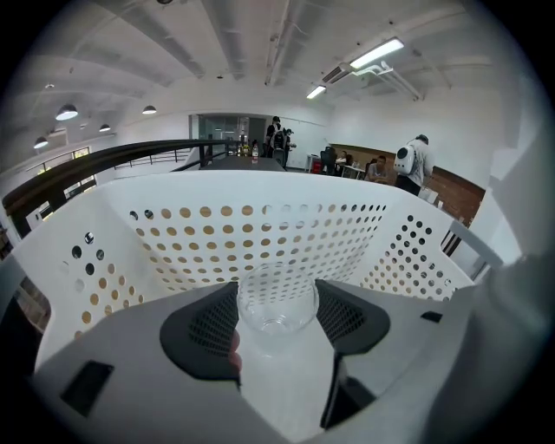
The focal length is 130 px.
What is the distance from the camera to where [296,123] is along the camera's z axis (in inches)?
188.88

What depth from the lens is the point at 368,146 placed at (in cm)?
308.8

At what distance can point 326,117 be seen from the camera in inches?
184.72

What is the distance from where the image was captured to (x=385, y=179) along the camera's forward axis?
7.558 ft

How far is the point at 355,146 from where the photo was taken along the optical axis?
3638 mm

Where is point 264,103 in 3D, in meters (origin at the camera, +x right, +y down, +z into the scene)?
(-0.457, -4.617, 4.255)

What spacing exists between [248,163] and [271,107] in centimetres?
478.0

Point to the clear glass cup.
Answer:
[278,301]

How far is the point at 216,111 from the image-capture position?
13.667 feet

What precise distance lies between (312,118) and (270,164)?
5.042 meters

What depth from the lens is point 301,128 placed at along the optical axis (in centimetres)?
492.5

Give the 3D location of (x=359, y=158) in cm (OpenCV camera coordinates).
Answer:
(267.6, -193.3, 356.0)

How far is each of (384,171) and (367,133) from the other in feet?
5.853

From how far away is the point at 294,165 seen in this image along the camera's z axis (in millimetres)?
5714

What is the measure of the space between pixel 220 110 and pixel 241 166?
5086 millimetres
